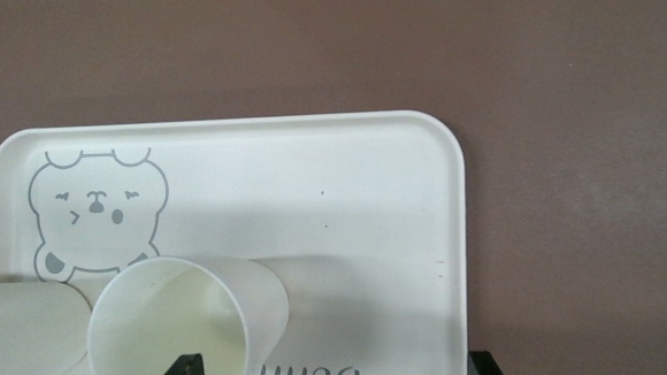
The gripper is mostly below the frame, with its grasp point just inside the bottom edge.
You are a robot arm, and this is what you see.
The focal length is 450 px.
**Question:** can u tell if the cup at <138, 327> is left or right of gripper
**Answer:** Left

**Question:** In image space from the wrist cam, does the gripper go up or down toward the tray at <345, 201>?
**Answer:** Up

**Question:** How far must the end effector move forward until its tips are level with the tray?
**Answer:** 10.6 cm

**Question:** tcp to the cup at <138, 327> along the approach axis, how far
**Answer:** 6.4 cm

